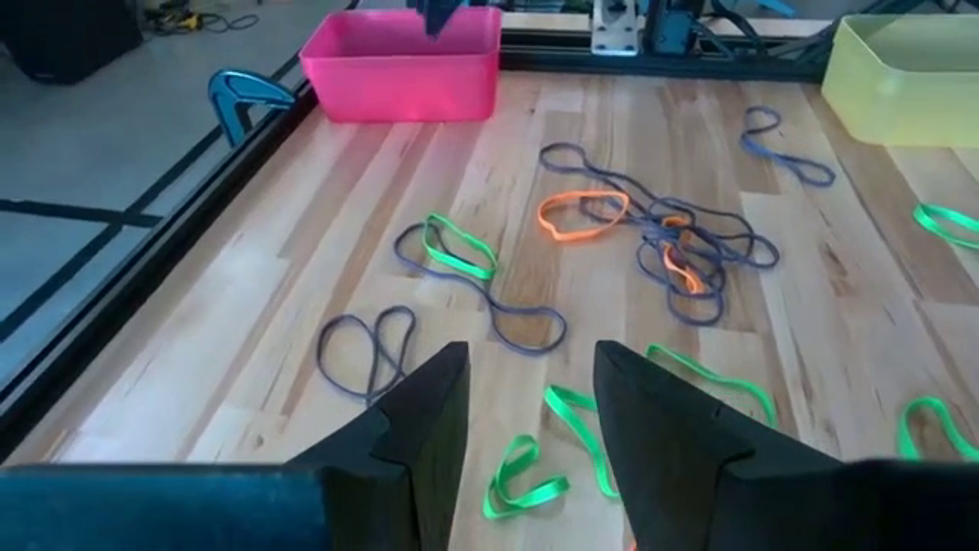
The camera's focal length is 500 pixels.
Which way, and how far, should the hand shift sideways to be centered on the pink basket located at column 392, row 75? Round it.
4 inches to the left.

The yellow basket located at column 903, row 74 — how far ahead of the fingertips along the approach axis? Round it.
About 12 inches.

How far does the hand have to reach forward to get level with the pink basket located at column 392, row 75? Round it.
About 15 inches.

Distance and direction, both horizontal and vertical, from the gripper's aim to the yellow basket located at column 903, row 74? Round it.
12 inches to the right, then 3 inches up.

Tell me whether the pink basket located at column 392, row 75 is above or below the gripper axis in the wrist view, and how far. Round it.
3 inches up.

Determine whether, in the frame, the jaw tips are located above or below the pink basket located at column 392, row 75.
Below.

